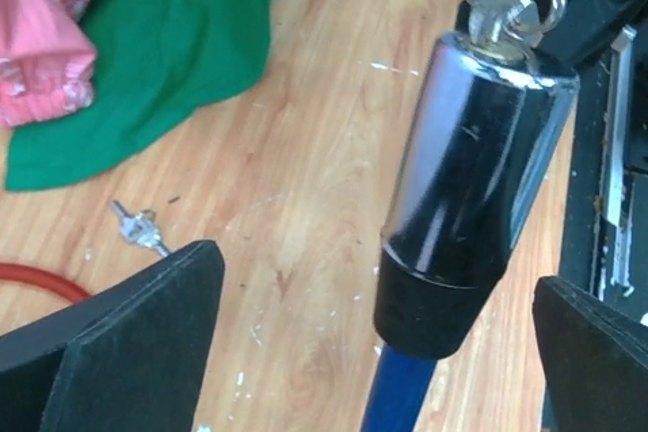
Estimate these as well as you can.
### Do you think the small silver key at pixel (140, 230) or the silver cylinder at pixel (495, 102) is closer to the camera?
The silver cylinder.

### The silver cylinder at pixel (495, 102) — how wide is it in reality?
2.4 cm.

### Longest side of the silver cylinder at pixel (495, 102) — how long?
4.0 cm.

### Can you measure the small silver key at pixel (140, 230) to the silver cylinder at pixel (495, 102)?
40.7 cm.

